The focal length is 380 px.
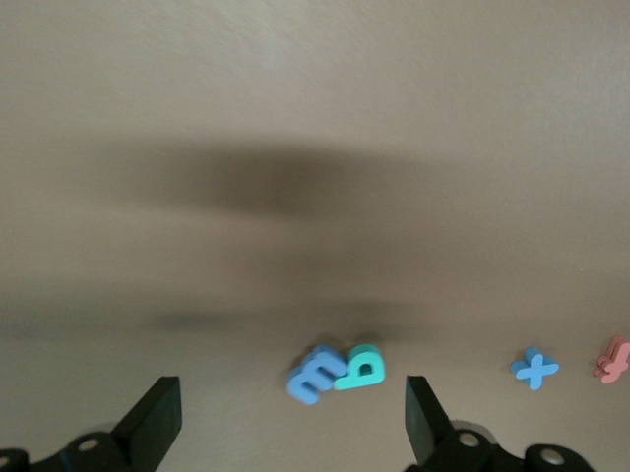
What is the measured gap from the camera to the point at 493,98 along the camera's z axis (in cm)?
19.3

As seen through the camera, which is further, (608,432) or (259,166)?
(608,432)

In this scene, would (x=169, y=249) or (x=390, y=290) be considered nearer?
(x=169, y=249)

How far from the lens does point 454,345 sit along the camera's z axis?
0.801ft

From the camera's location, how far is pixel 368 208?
8.08 inches

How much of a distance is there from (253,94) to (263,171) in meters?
0.036

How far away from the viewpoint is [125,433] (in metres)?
0.114

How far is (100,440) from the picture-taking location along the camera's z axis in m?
0.105

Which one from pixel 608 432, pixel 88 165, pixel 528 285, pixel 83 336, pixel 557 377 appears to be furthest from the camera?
pixel 608 432

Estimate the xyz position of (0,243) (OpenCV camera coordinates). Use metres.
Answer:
(-0.158, 0.002, 0.188)

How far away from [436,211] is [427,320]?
0.069 meters

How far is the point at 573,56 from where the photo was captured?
0.626 ft

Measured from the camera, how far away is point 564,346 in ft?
0.838

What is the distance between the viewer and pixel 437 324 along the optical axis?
23.7 cm

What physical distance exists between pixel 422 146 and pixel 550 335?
0.160 meters

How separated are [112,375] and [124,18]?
188 mm

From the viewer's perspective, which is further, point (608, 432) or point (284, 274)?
point (608, 432)

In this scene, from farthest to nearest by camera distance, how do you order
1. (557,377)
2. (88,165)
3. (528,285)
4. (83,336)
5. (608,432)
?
(608,432) > (557,377) > (528,285) > (83,336) > (88,165)

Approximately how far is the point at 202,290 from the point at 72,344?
8.0 centimetres

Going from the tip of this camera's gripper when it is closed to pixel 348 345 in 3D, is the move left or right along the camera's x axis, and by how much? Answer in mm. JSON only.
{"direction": "right", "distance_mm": 29}

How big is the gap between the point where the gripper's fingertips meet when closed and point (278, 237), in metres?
0.076

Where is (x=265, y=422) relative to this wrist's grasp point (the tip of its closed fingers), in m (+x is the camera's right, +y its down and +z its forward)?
(-0.024, 0.056, 0.083)

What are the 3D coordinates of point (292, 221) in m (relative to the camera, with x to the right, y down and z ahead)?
(-0.013, -0.010, 0.202)

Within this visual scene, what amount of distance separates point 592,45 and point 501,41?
0.159 feet

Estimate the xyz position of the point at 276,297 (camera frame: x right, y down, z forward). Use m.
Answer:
(-0.024, 0.032, 0.216)

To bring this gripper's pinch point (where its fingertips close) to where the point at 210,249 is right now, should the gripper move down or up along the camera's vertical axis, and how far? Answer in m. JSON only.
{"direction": "up", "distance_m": 0.057}

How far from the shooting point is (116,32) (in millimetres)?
164
